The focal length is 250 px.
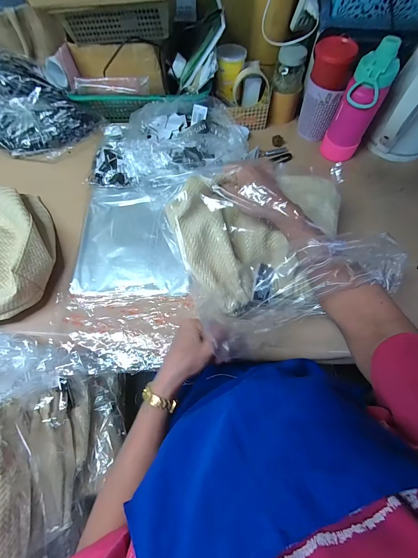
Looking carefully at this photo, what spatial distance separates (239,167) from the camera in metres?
0.384

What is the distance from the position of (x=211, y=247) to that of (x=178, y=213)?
0.238 ft

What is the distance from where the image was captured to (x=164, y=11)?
0.486 meters

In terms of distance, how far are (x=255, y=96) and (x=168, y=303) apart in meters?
0.546

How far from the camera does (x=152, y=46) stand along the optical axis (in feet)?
1.819

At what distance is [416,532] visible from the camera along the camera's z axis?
0.459 feet

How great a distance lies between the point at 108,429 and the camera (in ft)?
1.552

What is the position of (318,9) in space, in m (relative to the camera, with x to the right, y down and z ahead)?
(0.222, -0.545, 0.512)

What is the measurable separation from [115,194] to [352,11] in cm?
59.9

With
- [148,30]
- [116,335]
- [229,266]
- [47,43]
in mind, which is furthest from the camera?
[47,43]

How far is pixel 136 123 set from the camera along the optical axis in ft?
1.747

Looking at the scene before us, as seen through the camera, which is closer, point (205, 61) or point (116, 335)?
point (116, 335)

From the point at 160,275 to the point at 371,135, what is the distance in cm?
57.9

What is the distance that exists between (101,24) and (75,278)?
0.517 m

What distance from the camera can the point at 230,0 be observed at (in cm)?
61.4

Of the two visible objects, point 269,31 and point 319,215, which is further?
point 269,31

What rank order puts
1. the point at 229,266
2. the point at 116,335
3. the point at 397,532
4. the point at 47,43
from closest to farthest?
the point at 397,532 < the point at 229,266 < the point at 116,335 < the point at 47,43

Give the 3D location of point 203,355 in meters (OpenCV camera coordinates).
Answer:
(-0.008, 0.107, 0.353)

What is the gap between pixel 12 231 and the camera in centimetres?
50.9

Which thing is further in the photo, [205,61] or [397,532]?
[205,61]

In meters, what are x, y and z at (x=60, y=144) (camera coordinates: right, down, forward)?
(-0.356, -0.322, 0.607)

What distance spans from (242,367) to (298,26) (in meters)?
0.733

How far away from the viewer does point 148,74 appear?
1.939 ft
